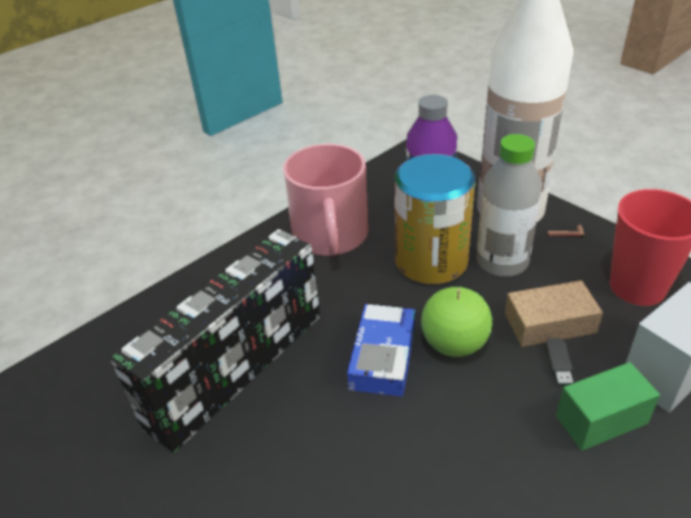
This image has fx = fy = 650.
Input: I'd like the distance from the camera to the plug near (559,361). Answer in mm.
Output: 552 mm
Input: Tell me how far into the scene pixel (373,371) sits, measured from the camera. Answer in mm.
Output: 537 mm
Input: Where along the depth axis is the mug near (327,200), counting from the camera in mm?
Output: 635 mm
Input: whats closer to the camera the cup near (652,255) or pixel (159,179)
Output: the cup near (652,255)
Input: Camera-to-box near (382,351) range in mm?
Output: 553 mm
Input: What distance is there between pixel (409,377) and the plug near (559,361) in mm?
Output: 129 mm
